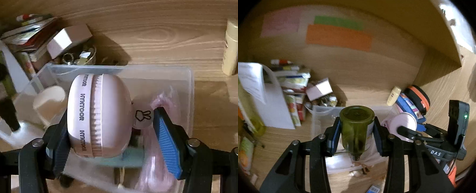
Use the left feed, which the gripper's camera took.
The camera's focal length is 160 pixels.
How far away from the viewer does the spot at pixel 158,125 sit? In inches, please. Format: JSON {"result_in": 4.2}
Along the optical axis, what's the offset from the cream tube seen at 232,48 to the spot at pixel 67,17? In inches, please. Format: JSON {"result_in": 4.4}
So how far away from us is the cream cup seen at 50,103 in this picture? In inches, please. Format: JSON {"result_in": 8.7}
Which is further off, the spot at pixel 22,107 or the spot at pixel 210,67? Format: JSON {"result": "spot at pixel 210,67"}
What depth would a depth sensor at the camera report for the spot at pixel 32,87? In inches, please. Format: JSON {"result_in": 10.2}
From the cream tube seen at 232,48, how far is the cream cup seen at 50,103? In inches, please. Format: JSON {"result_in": 11.6}
